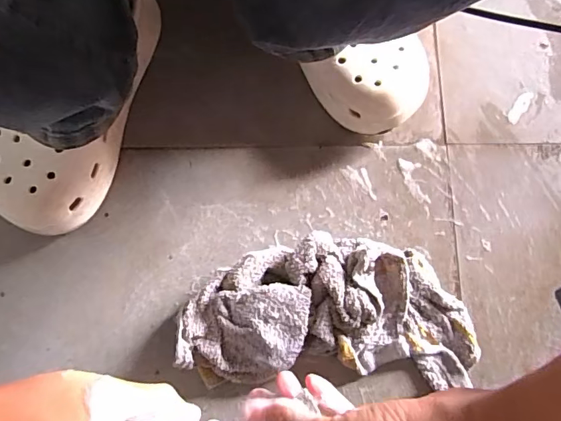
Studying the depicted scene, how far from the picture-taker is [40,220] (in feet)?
1.288

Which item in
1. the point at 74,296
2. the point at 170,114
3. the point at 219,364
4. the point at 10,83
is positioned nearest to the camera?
the point at 10,83

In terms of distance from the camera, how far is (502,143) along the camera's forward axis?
452 millimetres

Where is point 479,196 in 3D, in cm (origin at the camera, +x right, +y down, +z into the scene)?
(19.4, -1.3, 44.0)

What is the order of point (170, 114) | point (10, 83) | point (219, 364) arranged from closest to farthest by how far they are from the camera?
point (10, 83) < point (219, 364) < point (170, 114)

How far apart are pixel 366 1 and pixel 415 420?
0.817 ft

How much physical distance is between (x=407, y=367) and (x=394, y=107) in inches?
9.21

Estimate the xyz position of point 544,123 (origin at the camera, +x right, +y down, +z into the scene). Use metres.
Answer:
(0.265, -0.087, 0.453)

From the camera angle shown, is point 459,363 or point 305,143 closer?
point 459,363

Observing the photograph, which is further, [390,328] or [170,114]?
[170,114]

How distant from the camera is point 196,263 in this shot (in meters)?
0.428

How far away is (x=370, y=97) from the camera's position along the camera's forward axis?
0.408m

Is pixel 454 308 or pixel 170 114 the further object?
pixel 170 114

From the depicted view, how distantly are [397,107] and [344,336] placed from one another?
0.210 metres

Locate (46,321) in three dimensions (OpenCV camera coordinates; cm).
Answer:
(-21.1, 10.0, 41.4)

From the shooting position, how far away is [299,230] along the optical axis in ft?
1.427

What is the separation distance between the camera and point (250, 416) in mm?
253

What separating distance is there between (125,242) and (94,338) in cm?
9.0

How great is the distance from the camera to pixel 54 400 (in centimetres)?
23.5

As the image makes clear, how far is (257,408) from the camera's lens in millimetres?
253

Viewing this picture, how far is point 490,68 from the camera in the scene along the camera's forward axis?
0.464 metres

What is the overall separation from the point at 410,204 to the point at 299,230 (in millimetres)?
111

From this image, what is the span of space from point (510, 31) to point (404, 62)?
146 mm
